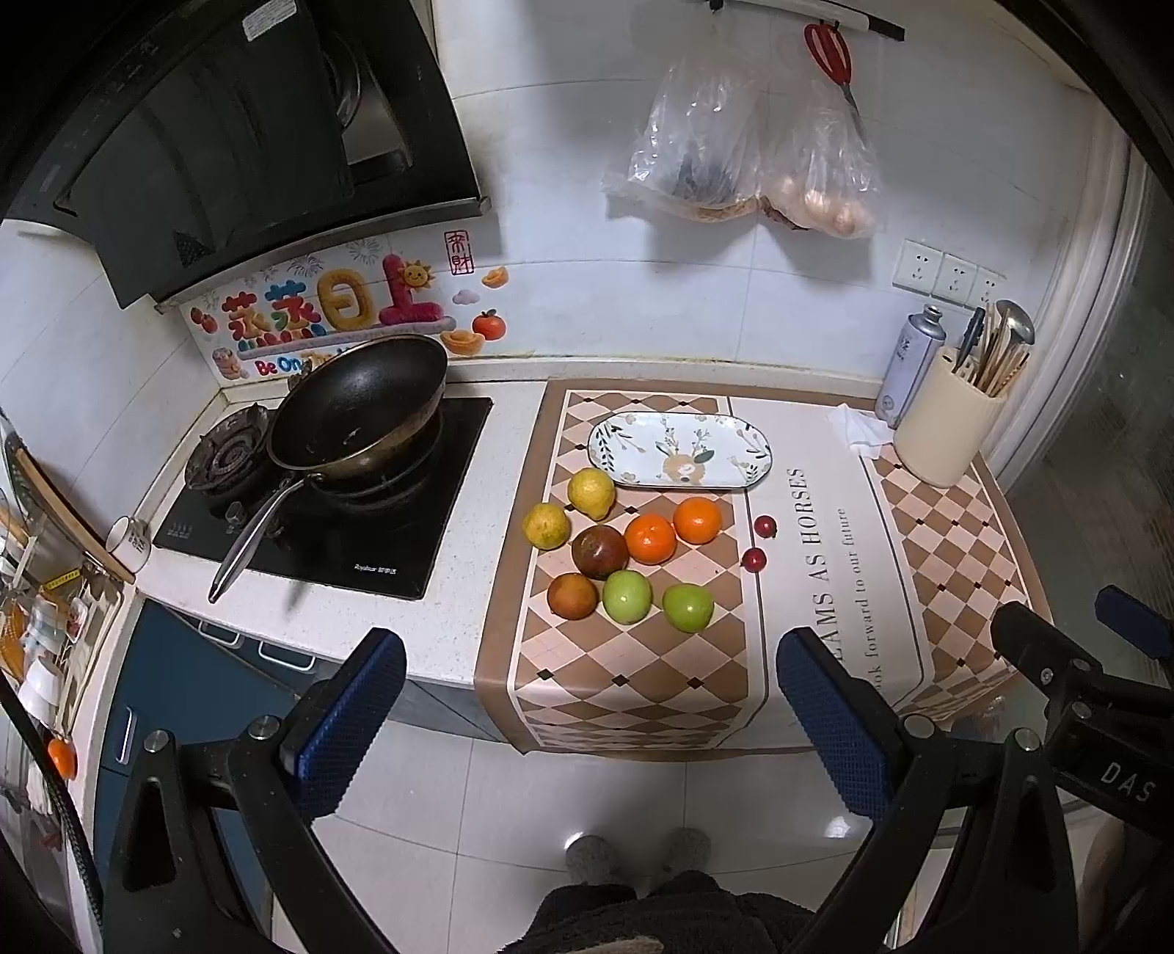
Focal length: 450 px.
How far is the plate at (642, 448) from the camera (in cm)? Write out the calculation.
Real span ≈ 27.7 cm
Edges: (588, 449), (770, 451)
Span in pixels = √((770 − 588)² + (451 − 449)²) = 182 px
Depth = focal length × real span / span in pixels = 450 × 27.7 / 182 = 68.5 cm
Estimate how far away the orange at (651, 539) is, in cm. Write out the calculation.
Real span ≈ 6.3 cm
Edges: (624, 539), (676, 539)
Span in pixels = 676 − 624 = 52 px
Depth = focal length × real span / span in pixels = 450 × 6.3 / 52 = 54.5 cm
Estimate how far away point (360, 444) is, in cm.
64.9
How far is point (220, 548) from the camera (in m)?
0.590
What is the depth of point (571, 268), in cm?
65.1
